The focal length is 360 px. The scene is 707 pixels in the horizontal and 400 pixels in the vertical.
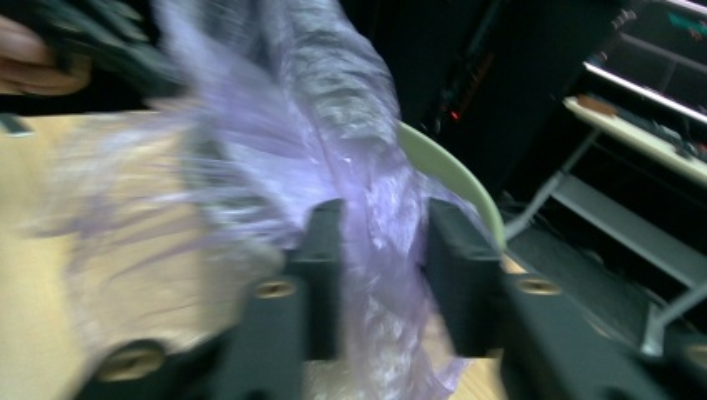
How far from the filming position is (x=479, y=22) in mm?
1920

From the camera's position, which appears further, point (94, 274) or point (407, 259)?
point (94, 274)

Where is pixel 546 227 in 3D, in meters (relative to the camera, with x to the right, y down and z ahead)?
(1.142, 0.155, 2.119)

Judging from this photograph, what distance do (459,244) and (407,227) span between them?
0.037 meters

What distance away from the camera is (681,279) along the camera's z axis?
166.9 cm

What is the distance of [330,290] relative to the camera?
0.246 ft

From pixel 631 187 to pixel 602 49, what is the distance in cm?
71.3

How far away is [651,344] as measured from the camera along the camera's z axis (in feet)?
5.167

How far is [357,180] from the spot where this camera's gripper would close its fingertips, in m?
0.040

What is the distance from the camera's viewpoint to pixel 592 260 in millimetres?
2023

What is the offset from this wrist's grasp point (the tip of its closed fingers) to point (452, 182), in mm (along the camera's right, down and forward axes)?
(74, -24, 186)

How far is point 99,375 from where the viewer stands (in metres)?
0.055

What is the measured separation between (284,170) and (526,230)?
2128mm

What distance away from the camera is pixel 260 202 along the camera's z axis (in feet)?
0.507

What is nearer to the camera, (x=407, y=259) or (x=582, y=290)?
(x=407, y=259)

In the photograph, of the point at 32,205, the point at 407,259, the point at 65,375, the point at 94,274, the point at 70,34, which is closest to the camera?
the point at 407,259

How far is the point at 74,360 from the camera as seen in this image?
27.2 centimetres

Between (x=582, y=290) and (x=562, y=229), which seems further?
(x=562, y=229)

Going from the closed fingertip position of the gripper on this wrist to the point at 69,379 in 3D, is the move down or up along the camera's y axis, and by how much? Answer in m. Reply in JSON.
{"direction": "down", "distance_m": 0.122}

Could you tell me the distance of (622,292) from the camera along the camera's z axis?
6.149ft

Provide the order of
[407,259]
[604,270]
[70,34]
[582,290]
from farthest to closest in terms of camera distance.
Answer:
[604,270] → [582,290] → [70,34] → [407,259]

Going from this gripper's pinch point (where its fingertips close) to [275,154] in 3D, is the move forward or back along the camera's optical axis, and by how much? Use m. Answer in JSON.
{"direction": "forward", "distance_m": 0.060}

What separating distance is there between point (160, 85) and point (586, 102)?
163.5cm

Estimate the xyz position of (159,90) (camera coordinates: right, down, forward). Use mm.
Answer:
(-137, -79, 256)

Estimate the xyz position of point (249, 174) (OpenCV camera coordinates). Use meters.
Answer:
(-0.047, -0.012, 0.165)

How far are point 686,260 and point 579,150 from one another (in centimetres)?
67.8

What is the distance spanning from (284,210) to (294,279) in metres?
0.078
